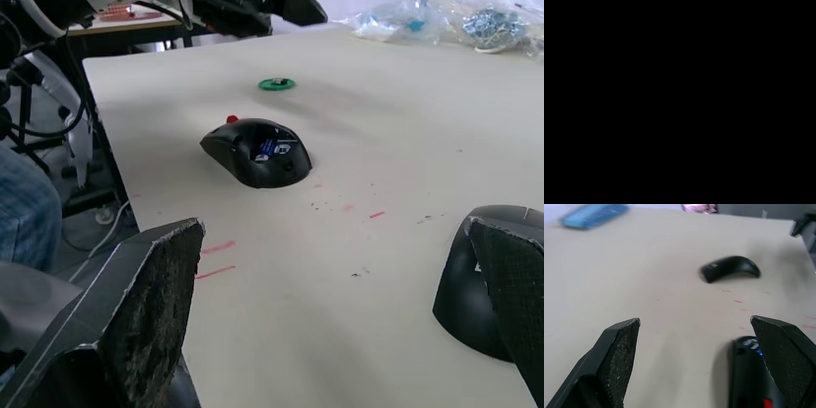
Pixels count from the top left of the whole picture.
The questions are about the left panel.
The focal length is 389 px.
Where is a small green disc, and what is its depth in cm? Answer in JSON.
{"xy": [275, 83], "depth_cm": 51.9}
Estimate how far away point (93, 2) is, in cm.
34.7
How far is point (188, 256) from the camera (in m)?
0.09
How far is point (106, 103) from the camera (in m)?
0.49
